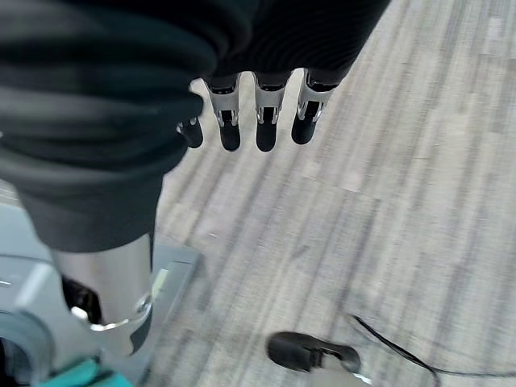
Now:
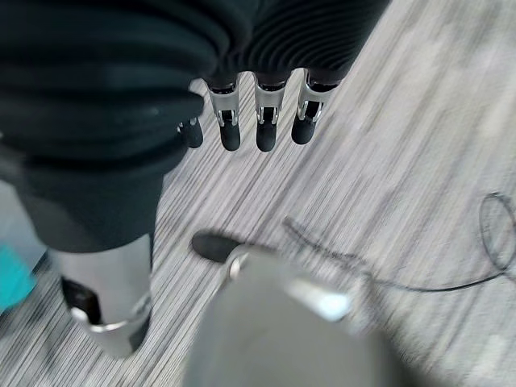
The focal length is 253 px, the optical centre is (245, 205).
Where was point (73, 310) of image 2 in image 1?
on the gripper
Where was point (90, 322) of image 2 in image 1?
on the gripper
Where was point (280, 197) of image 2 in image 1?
[341, 291]
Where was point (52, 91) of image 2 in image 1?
on the gripper
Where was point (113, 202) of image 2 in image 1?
on the gripper
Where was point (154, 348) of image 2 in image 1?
out of view
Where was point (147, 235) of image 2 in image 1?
on the gripper
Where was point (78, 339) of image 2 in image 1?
out of view
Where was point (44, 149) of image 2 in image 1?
on the gripper
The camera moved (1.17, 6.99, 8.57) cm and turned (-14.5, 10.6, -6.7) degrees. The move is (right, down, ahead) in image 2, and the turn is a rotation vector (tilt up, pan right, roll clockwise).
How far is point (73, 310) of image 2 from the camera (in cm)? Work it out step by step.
Same point in image 1: it moves with the camera, so can't triangulate
Depth ≈ 6.2 cm
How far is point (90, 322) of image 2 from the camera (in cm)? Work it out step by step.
Same point in image 1: it moves with the camera, so can't triangulate
Depth ≈ 6.5 cm
